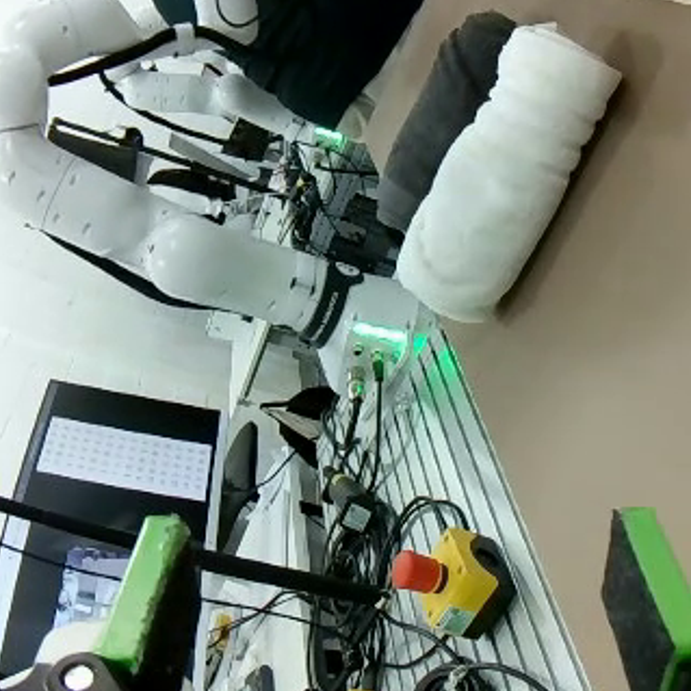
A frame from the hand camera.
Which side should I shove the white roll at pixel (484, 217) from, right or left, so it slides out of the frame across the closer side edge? left
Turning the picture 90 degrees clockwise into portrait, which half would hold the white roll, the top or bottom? bottom
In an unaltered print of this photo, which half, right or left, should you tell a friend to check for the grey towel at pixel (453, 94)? right
